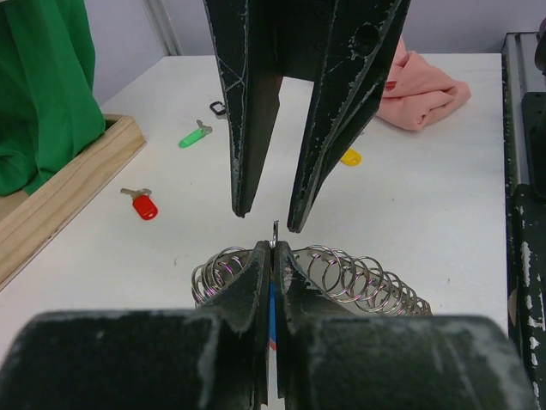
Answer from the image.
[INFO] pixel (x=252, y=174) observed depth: 5.8 inches
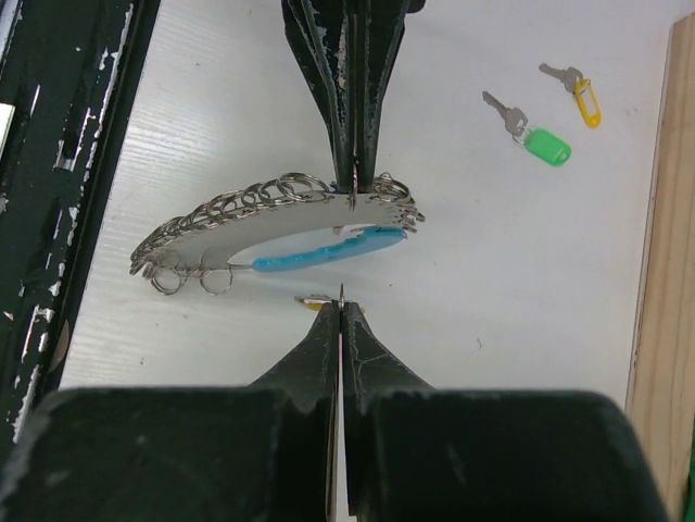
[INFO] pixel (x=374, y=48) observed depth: 5.3 inches
